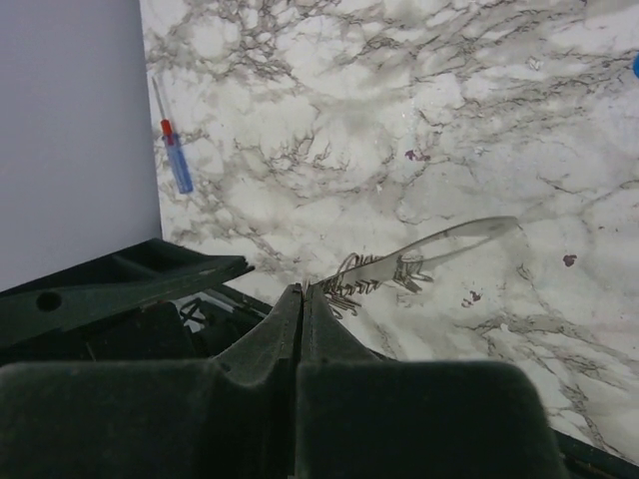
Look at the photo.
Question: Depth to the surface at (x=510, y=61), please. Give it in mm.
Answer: 281 millimeters

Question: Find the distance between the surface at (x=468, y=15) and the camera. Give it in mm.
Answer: 295 millimeters

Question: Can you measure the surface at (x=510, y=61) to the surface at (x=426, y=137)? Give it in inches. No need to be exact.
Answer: 3 inches

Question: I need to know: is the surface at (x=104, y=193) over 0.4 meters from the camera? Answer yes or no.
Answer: yes

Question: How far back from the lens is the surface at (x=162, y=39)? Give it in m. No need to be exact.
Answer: 0.60 meters

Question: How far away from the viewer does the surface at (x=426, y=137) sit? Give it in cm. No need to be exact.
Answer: 34 centimeters

